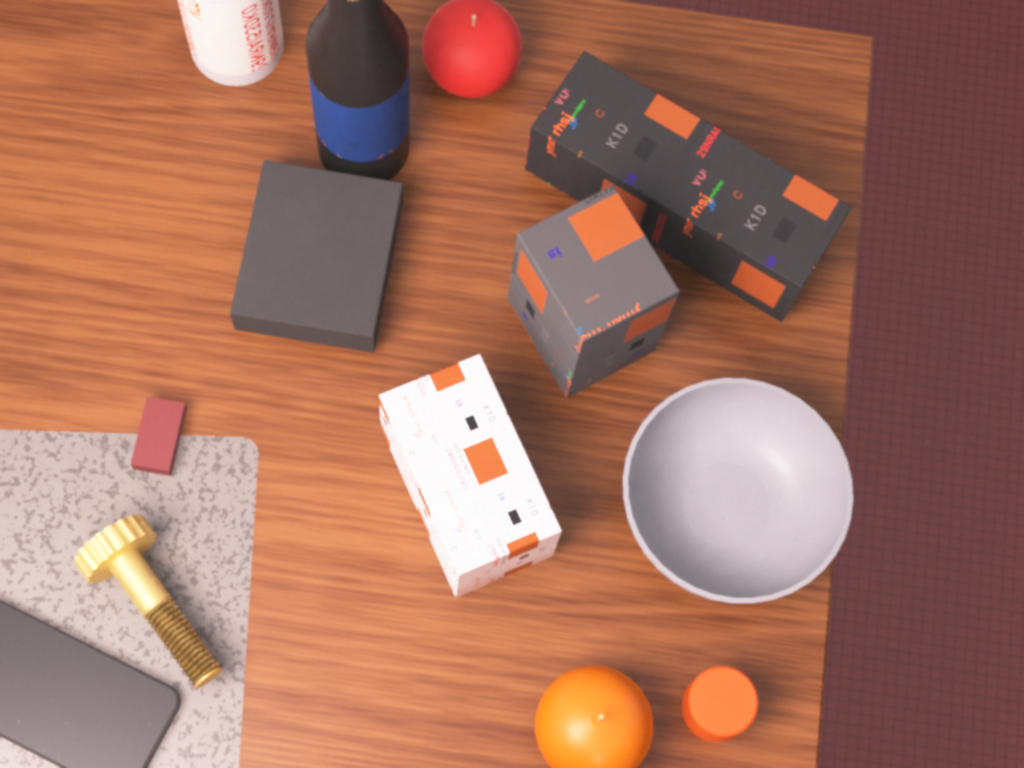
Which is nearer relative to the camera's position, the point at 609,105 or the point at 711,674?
the point at 711,674

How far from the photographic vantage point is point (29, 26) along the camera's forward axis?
3.850 ft

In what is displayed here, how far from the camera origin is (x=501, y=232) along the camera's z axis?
3.764ft

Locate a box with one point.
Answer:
[317,256]

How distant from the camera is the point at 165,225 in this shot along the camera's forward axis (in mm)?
1137

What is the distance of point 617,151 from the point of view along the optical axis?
3.601ft

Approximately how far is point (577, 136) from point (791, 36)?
0.20 metres

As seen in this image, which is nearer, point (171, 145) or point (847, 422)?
point (171, 145)

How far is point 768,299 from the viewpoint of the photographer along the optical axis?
111.9cm

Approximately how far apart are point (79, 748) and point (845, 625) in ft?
3.16

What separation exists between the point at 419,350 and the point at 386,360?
0.072ft

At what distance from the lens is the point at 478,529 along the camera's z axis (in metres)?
1.01

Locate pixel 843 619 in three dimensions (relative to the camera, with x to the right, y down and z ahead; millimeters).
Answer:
(335, 238, 1791)

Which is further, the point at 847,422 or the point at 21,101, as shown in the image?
the point at 847,422

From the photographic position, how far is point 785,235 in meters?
1.09

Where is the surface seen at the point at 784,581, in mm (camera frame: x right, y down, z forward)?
(163, 118, 1062)

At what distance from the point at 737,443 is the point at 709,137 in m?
0.19

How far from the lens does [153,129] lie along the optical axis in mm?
1156
